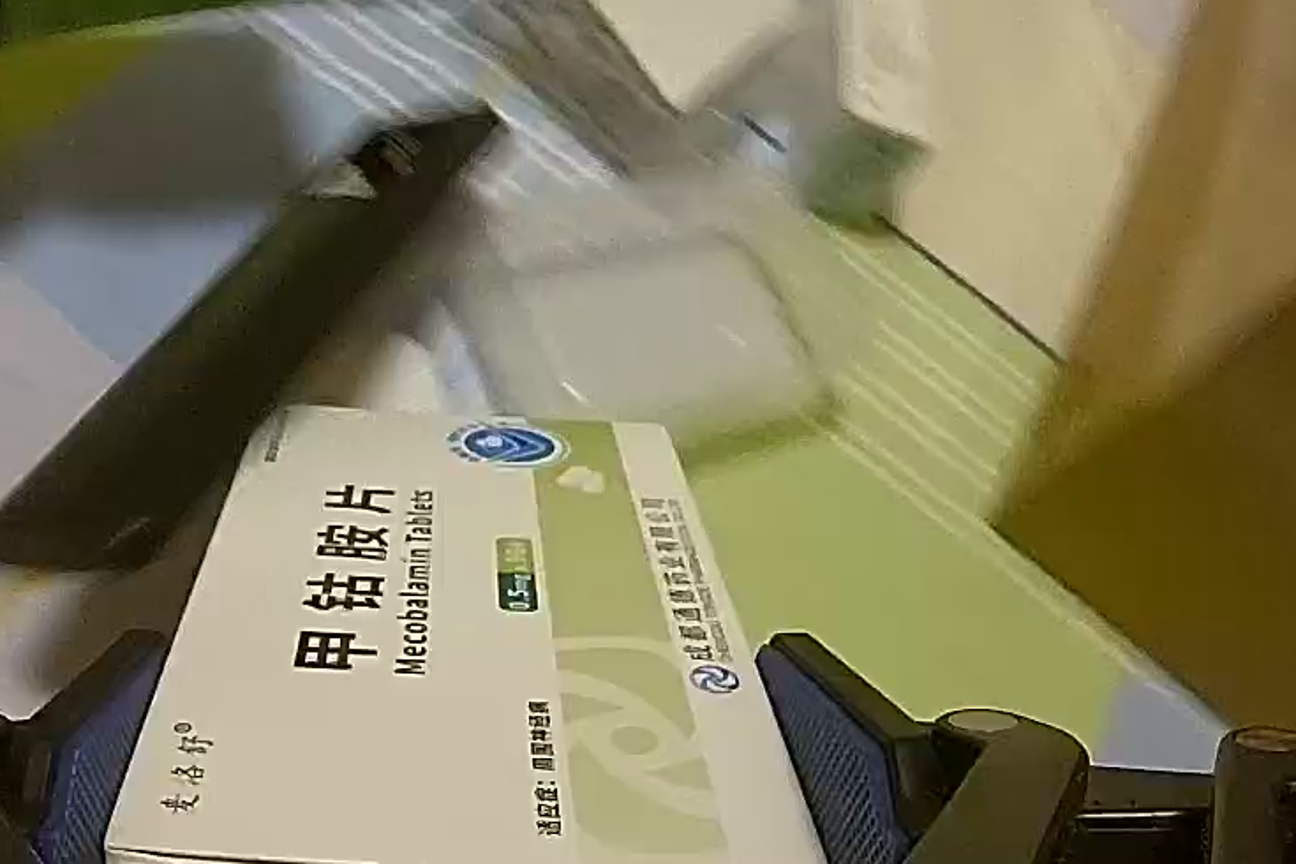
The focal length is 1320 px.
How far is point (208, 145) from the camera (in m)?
0.305
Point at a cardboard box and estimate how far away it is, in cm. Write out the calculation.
Pixel: (459, 757)
Opposite edges: (150, 712), (776, 730)
Size in the image = √((776 − 150)² + (730 − 712)²) = 626 px
Actual size ≈ 5.7 cm
Depth = focal length × actual size ÷ size in the image = 1320 × 5.7 ÷ 626 = 12.0 cm
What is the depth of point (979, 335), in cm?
34.5
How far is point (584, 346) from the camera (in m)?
0.307
